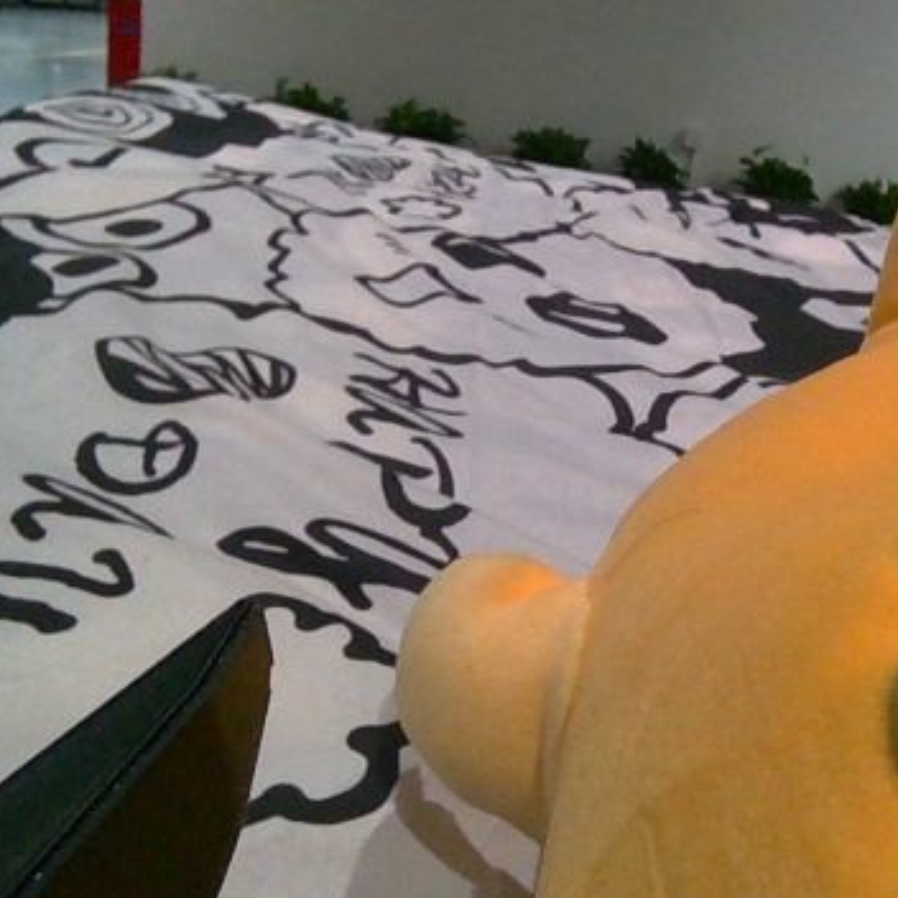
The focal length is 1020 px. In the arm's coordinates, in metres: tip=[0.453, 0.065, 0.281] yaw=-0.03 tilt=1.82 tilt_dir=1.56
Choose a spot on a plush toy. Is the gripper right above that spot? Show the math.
Plush toy: pixel (830, 758)
Going straight down, the gripper lands at: (666, 693)
Error right in the picture ≈ 0.011 m
Error up in the picture ≈ -0.020 m
Picture right, in the arm's axes = (cos(yaw), sin(yaw)) = (cos(-0.03), sin(-0.03)) = (1.000, -0.030)
Picture up, in the arm's axes = (-sin(yaw), cos(yaw)) = (0.030, 1.000)
Move = error right × picture right + error up × picture up = 0.011 × (1.000, -0.030) + (-0.020) × (0.030, 1.000) = (0.010, -0.020) m
Target = tip + move = (0.453, 0.065) + (0.010, -0.020) = (0.463, 0.045) m
Length of the move = √(0.010² + (-0.020)²) = 0.022 m
Lined up (within 0.02 m)? 0.022 ≥ 0.02, so no
